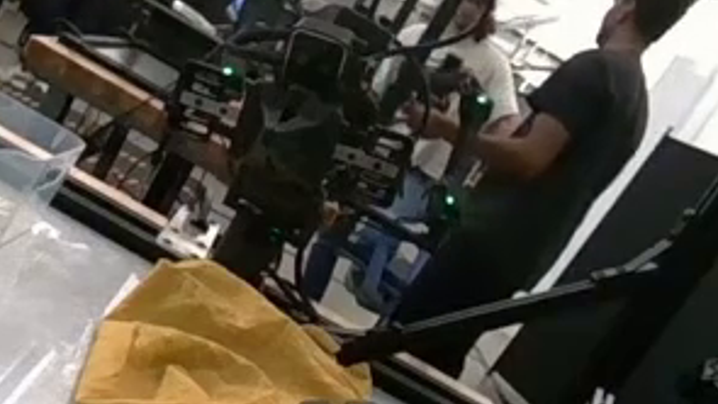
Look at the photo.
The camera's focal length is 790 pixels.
Which has the larger distance to the camera, the surface at (451, 195) or the surface at (356, 149)? -> the surface at (451, 195)
How far does the surface at (64, 276) sit from the surface at (62, 378) in metres? -> ~0.16 m
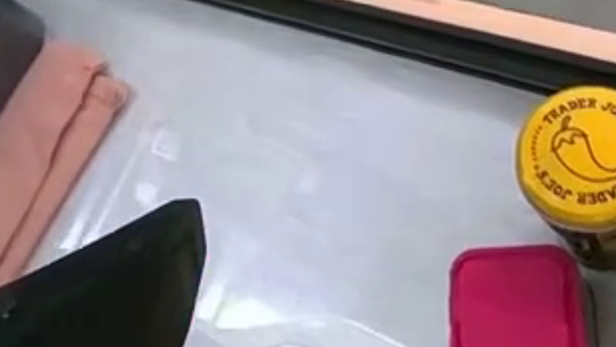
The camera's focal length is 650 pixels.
Which has the larger distance to the camera, the surface at (378, 107) or the surface at (175, 19)? -> the surface at (175, 19)
How far does the surface at (408, 231) sit from the surface at (115, 167) in metres? -> ~0.22 m
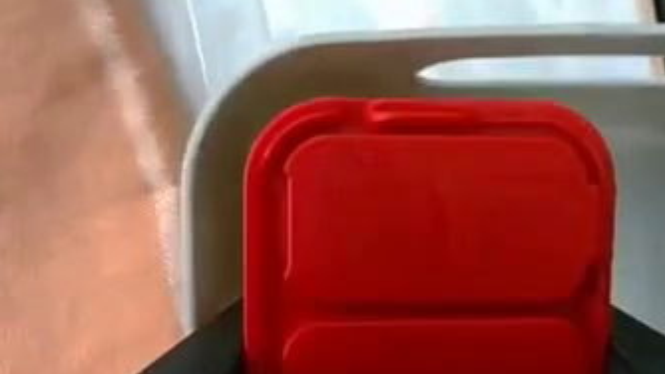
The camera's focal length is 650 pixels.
Which has the larger distance to the camera, the surface at (146, 88) or the surface at (522, 263)? -> the surface at (146, 88)
How far does the surface at (72, 211) sit from the surface at (303, 217) in metres? -> ~0.11 m
